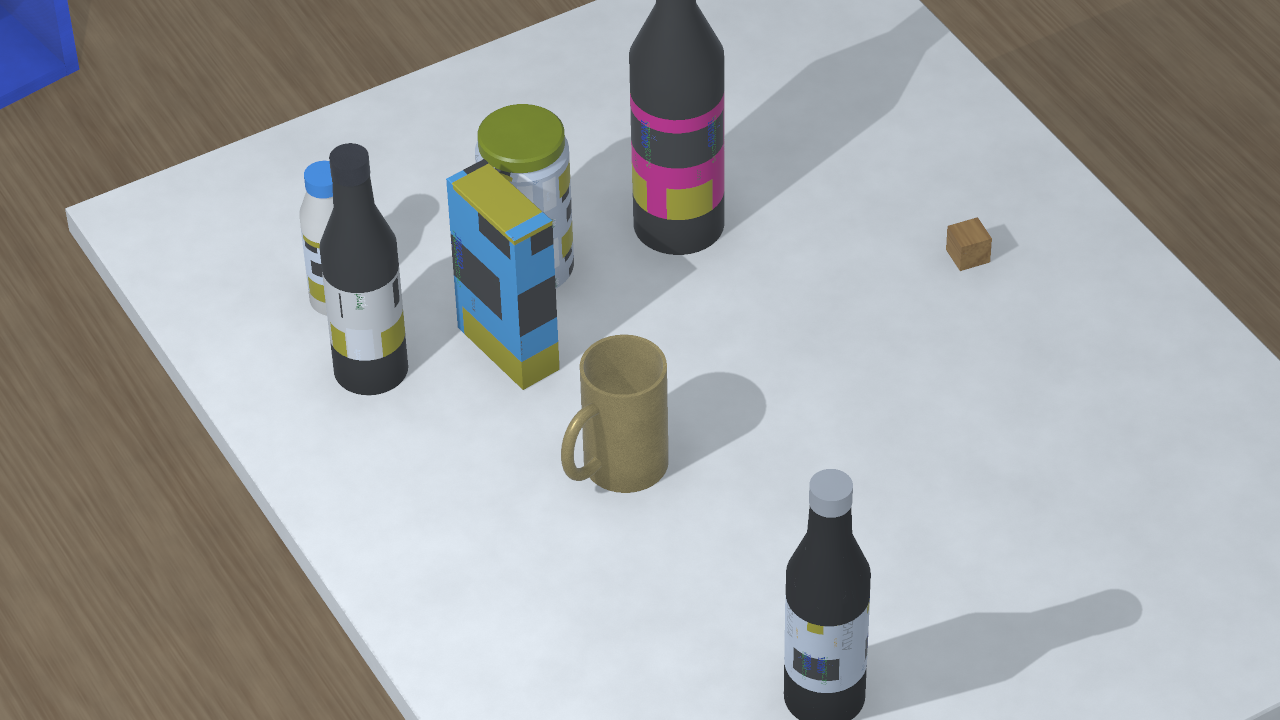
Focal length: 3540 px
Q1. What's the distance to the point at (543,183) from the camera position, in m? Roughly is fine.
A1. 2.8m, roughly.

Q2. Depth to the bottle at (827,608), please. Give it in m. Roughly is fine.
A2. It's 2.5m away.

Q3. Give me the range from the camera to the box at (504,273). Give it in m. Roughly is fine.
A3. The box at (504,273) sits about 2.7m away.

Q4. What is the direct line distance between the bottle at (827,608) and the mug at (620,416), in m? Roughly is fine.
A4. 0.3m or so.

Q5. Based on this photo, what's the distance between the point at (1195,603) and the box at (504,273), in m? Roughly is fine.
A5. About 0.6m, straight-line.

Q6. Which of the point at (791,364) and the point at (1077,130) is at the front, depth-wise?
A6. It's the point at (791,364).

